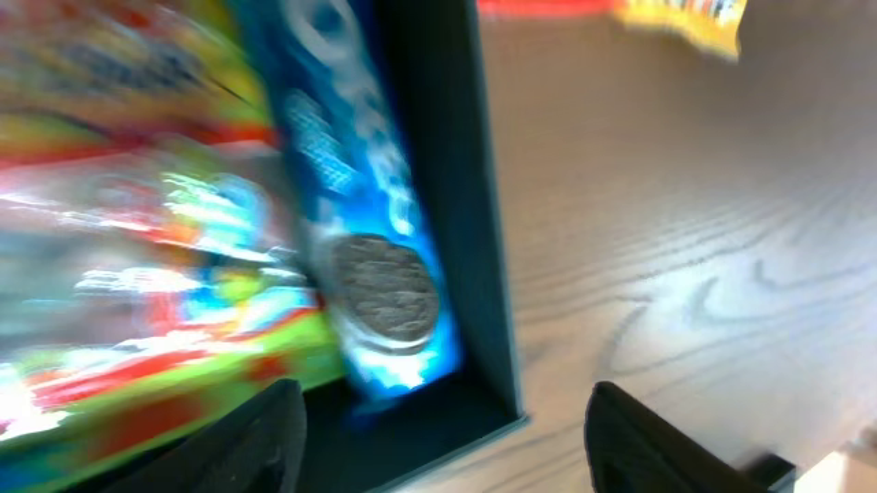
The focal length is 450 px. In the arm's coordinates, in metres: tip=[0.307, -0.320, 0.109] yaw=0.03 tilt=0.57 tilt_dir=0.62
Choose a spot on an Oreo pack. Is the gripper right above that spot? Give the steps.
Oreo pack: pixel (370, 251)
Going straight down, the gripper lands at: (350, 320)
Offset right in the image: about 0.008 m
Offset up in the image: about 0.024 m
Image right, in the arm's axes = (cos(yaw), sin(yaw)) = (cos(0.03), sin(0.03)) = (1.000, 0.030)
Image up, in the arm's axes = (-sin(yaw), cos(yaw)) = (-0.030, 1.000)
Move = offset right * image right + offset up * image up = 0.008 * (1.000, 0.030) + 0.024 * (-0.030, 1.000) = (0.007, 0.024) m
New position = tip + move = (0.307, -0.320) + (0.007, 0.024) = (0.314, -0.296) m
Distance to move = sqrt(0.007^2 + 0.024^2) = 0.025 m
Lined up (within 0.02 m)? 0.025 >= 0.02, so no
